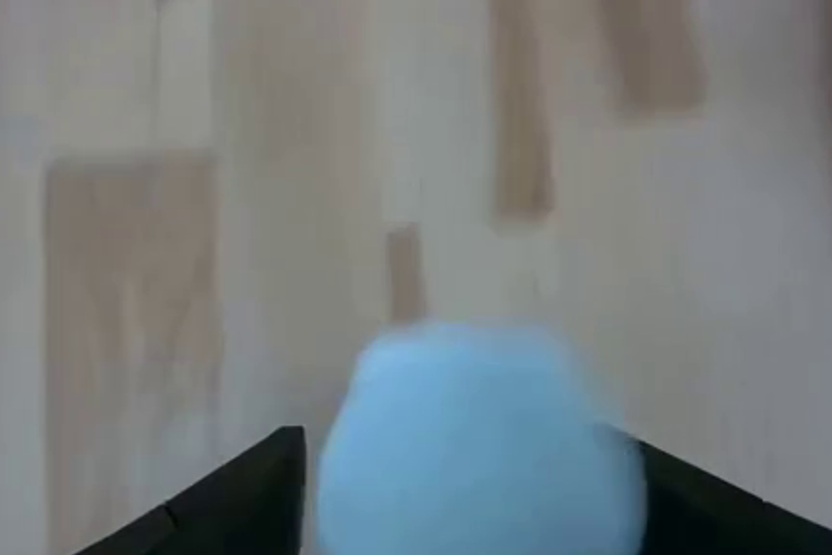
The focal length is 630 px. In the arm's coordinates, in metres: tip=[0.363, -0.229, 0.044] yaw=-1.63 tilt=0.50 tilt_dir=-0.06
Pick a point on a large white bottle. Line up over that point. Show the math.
Large white bottle: pixel (478, 498)
Spot straight below the gripper: (441, 454)
Gap right in the picture ≈ 0.001 m
Gap up in the picture ≈ -0.004 m
Picture right, in the arm's axes = (cos(yaw), sin(yaw)) = (cos(-1.63), sin(-1.63)) = (-0.059, -0.998)
Picture up, in the arm's axes = (-sin(yaw), cos(yaw)) = (0.998, -0.059)
Move = gap right × picture right + gap up × picture up = 0.001 × (-0.059, -0.998) + (-0.004) × (0.998, -0.059) = (-0.004, -0.001) m
New position = tip + move = (0.363, -0.229) + (-0.004, -0.001) = (0.359, -0.230) m
Length of the move = √((-0.004)² + (-0.001)²) = 0.004 m
Lined up before moving (within 0.02 m)? 0.004 < 0.02, so yes
